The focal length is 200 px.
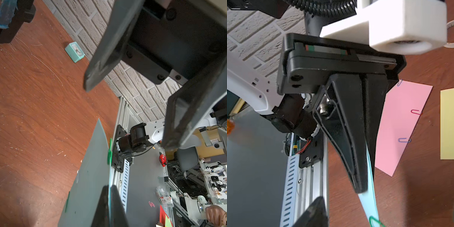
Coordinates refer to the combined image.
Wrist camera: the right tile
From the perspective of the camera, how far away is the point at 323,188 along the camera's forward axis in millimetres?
494

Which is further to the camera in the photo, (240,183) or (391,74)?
(240,183)

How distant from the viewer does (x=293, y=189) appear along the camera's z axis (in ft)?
1.804

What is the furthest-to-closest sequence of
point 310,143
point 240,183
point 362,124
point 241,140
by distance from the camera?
point 241,140 → point 240,183 → point 310,143 → point 362,124

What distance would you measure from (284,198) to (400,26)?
54.6 centimetres

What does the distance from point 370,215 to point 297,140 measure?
0.486 metres

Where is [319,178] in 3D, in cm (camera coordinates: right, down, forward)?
(-4.2, 14.2, 51.4)

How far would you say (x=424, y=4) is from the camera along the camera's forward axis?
83 millimetres

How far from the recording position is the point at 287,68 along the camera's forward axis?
15.5 centimetres

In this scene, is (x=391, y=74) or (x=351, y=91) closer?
(x=351, y=91)

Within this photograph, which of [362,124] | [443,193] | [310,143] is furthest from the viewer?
[310,143]

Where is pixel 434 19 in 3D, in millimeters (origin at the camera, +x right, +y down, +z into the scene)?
(45, -43, 85)

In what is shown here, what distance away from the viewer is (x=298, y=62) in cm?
14.7

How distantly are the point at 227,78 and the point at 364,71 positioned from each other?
35.7 cm

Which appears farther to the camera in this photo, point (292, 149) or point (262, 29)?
point (262, 29)

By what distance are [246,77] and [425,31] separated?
0.437 m

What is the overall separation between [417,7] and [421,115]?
36.1 cm

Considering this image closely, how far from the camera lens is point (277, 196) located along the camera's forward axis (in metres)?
0.575

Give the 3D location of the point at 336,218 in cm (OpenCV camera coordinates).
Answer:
(-0.1, 19.6, 43.6)

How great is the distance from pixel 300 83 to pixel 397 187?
0.961 ft

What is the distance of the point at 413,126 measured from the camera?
1.347ft

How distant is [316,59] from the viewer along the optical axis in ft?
0.493

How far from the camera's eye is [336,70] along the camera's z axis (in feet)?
0.500
